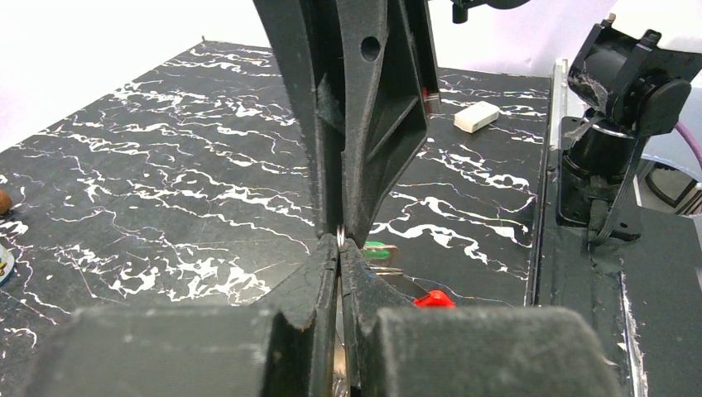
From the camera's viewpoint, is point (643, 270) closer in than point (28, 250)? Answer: yes
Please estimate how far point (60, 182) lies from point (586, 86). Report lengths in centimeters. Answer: Looks like 60.7cm.
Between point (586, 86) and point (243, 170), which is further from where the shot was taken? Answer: Point (243, 170) is farther.
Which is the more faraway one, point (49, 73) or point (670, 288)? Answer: Point (49, 73), I'd say.
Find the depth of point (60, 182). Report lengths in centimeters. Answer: Close to 45.0cm.
